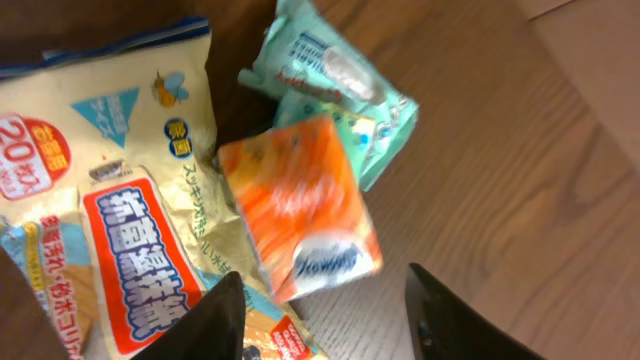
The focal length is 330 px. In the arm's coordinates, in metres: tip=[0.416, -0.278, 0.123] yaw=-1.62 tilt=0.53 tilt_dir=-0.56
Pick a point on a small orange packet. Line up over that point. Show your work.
Small orange packet: pixel (287, 170)
Where the gripper would land: (289, 264)
Error right in the image ≈ -0.001 m
Error up in the image ≈ 0.039 m
Image right, in the arm's axes = (cos(yaw), sin(yaw)) = (cos(-1.62), sin(-1.62)) = (-0.049, -0.999)
Image up, in the arm's axes = (-sin(yaw), cos(yaw)) = (0.999, -0.049)
Move = error right · image right + error up · image up = -0.001 · (-0.049, -0.999) + 0.039 · (0.999, -0.049) = (0.039, -0.001) m
New position = tip + move = (0.416, -0.278) + (0.039, -0.001) = (0.455, -0.279) m
Distance to move = √(0.039² + (-0.001)²) = 0.039 m
Lined up already (within 0.02 m)? 0.039 ≥ 0.02, so no
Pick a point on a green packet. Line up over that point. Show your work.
Green packet: pixel (307, 61)
Where the gripper would land: (289, 264)
Error right in the image ≈ 0.018 m
Error up in the image ≈ 0.104 m
Image right, in the arm's axes = (cos(yaw), sin(yaw)) = (cos(-1.62), sin(-1.62)) = (-0.049, -0.999)
Image up, in the arm's axes = (-sin(yaw), cos(yaw)) = (0.999, -0.049)
Move = error right · image right + error up · image up = 0.018 · (-0.049, -0.999) + 0.104 · (0.999, -0.049) = (0.103, -0.023) m
New position = tip + move = (0.416, -0.278) + (0.103, -0.023) = (0.519, -0.301) m
Distance to move = √(0.103² + (-0.023)²) = 0.106 m
Lined up already (within 0.02 m)? 0.106 ≥ 0.02, so no
